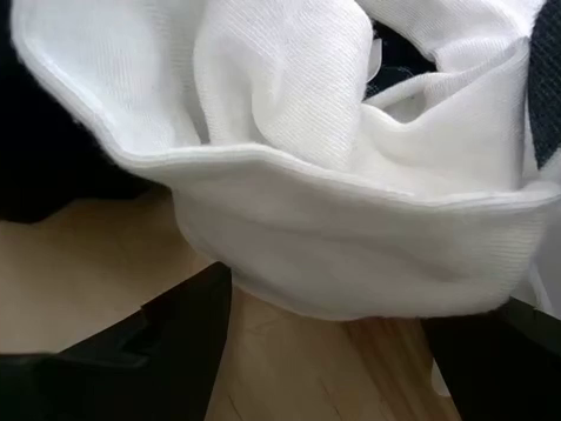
the black garment at (x=5, y=156) sideways correction - Left: 2.9 inches
up-down alignment to the white garment at (x=360, y=206), tool frame - Up: 1.4 inches
the black garment at (x=5, y=156) vert. offset from the gripper's centerline, wrist cam - Up: 1.5 inches
